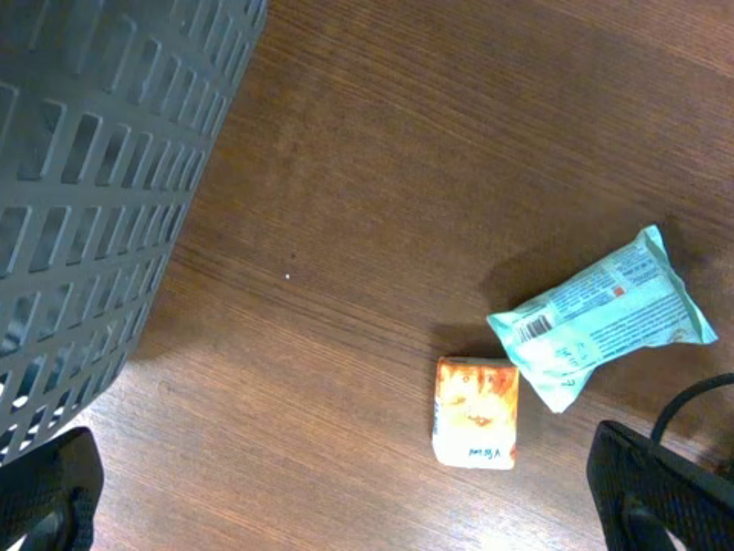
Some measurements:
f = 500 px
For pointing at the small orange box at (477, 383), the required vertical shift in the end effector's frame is down.
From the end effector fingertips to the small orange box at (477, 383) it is 26.6 cm.
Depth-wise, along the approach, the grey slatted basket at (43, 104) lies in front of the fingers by 8.7 cm.
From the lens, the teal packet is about 31.6 cm away.
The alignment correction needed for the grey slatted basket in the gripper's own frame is 9.3 cm left and 5.3 cm up.
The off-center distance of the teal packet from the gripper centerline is 17.4 cm right.
